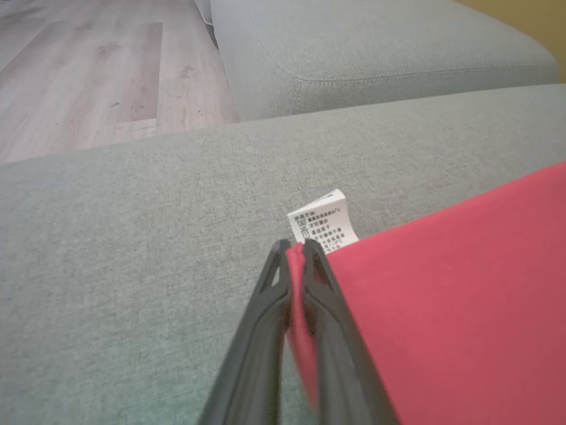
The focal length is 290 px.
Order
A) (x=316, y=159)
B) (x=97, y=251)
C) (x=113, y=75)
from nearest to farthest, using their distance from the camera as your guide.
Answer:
1. (x=97, y=251)
2. (x=316, y=159)
3. (x=113, y=75)

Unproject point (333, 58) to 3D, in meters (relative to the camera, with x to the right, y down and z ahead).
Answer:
(0.076, -0.225, 0.426)

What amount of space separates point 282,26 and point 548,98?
1.368 ft

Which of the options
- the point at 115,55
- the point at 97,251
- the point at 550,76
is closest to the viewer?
the point at 97,251

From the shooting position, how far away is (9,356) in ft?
0.381

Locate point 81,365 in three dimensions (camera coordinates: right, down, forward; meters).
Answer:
(-0.080, 0.061, 0.113)

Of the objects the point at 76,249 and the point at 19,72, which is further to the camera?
the point at 19,72

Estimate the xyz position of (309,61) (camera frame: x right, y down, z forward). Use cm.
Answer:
(4.0, -22.2, 43.0)

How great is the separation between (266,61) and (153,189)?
1.202 ft

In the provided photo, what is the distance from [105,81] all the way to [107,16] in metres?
1.075

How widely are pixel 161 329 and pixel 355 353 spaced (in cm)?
9.2

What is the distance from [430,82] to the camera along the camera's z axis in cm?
43.6

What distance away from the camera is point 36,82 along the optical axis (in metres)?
1.208

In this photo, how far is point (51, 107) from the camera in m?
1.056

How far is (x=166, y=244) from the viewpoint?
0.504 feet

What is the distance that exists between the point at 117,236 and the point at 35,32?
7.574 ft

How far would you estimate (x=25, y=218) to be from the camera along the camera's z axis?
17.6 cm

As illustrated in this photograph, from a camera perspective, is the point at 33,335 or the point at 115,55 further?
the point at 115,55

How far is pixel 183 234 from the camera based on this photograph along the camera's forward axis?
0.158 metres

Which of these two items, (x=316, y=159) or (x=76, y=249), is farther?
(x=316, y=159)

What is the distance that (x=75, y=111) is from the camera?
40.68 inches

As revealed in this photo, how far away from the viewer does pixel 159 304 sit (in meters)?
0.130

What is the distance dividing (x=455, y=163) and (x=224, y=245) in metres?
0.161
